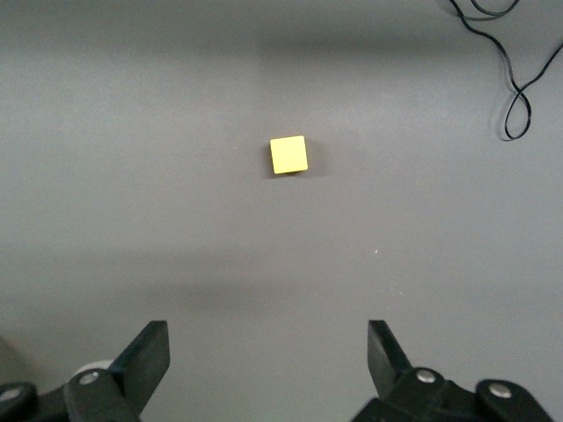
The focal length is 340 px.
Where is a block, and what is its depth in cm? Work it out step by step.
Location: (288, 149)
Edge pixels: (286, 137), (291, 172)
Apparent span = √((291 - 286)² + (172 - 137)²) = 35 px
True span ≈ 5.1 cm
Distance from the camera = focal length × true span / apparent span = 340 × 5.1 / 35 = 49.5 cm
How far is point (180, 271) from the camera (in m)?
0.585
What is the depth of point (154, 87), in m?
0.534
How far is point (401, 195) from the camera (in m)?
0.553
